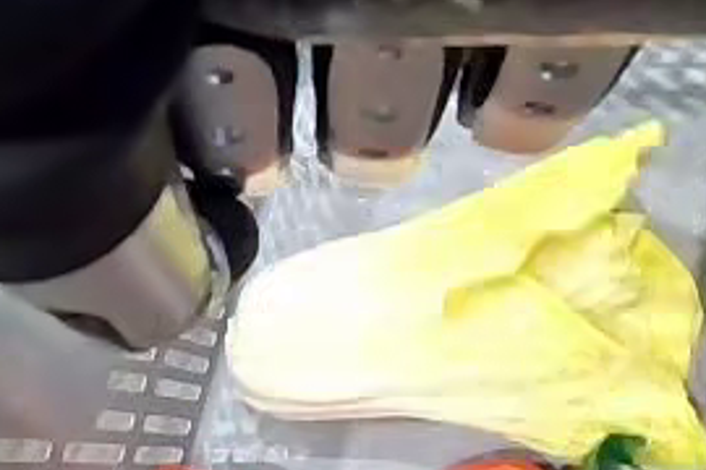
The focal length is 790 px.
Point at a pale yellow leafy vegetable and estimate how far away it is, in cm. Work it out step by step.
Pixel: (568, 330)
Endpoints: (242, 385), (695, 290)
Apparent size = √((695 − 242)² + (385 − 290)²) = 463 px
Physical size ≈ 19.0 cm
Distance from the camera = focal length × physical size ÷ apparent size = 790 × 19.0 ÷ 463 = 32.4 cm
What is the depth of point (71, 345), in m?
0.314
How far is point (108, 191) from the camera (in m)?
0.076
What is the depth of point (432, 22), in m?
0.066
